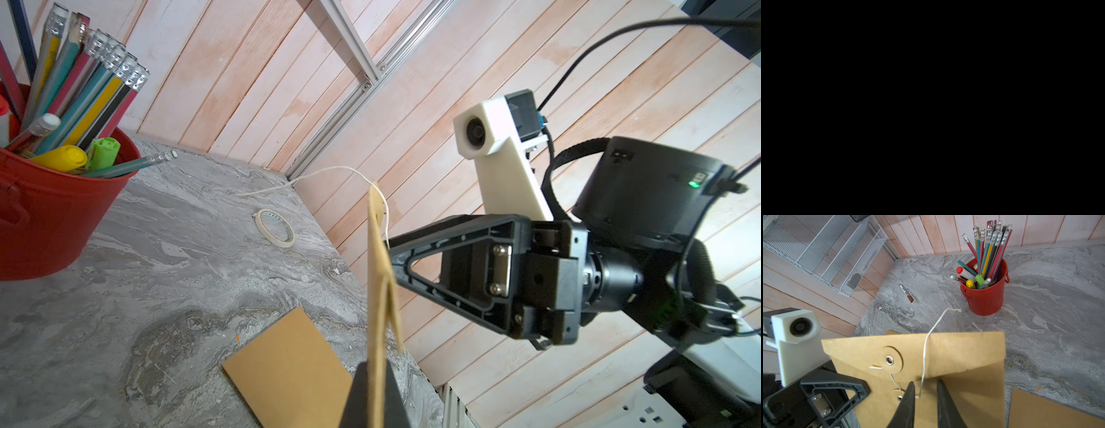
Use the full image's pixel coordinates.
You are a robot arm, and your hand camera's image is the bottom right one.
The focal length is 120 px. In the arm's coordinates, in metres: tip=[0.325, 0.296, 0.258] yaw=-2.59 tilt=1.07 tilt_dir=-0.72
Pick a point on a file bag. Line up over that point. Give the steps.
File bag: at (966, 354)
Going straight down, the gripper lands at: (928, 387)
Error right in the picture ~ 0.036 m
Error up in the picture ~ 0.017 m
Picture right, in the arm's axes = (cos(yaw), sin(yaw)) = (cos(-2.59), sin(-2.59)) = (-0.852, -0.524)
Picture up, in the arm's axes = (-sin(yaw), cos(yaw)) = (0.524, -0.852)
Move = error right * picture right + error up * picture up = 0.036 * (-0.852, -0.524) + 0.017 * (0.524, -0.852) = (-0.022, -0.033) m
Target = tip + move = (0.325, 0.296) + (-0.022, -0.033) = (0.303, 0.263) m
Length of the move = sqrt((-0.022)**2 + (-0.033)**2) = 0.040 m
Lined up before the move (within 0.02 m)? 0.040 >= 0.02, so no
